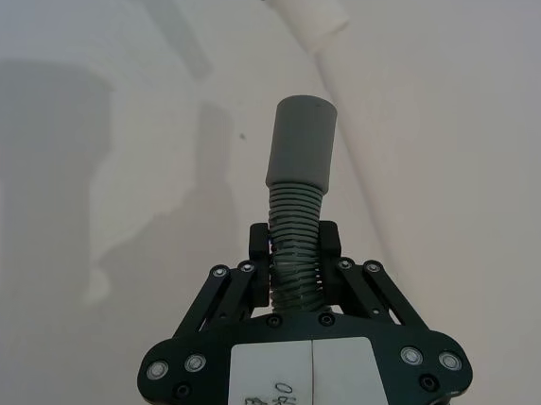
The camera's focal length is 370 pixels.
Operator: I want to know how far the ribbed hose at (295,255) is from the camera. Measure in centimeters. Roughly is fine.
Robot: ~15 cm.
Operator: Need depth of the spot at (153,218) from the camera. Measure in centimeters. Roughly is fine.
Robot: ~19 cm.
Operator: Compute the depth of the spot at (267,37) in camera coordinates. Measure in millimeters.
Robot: ~272 mm.
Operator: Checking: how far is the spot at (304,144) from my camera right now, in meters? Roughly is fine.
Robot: ~0.17 m.
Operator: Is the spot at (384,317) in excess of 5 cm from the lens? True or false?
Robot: True.
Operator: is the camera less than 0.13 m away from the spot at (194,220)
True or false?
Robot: False.
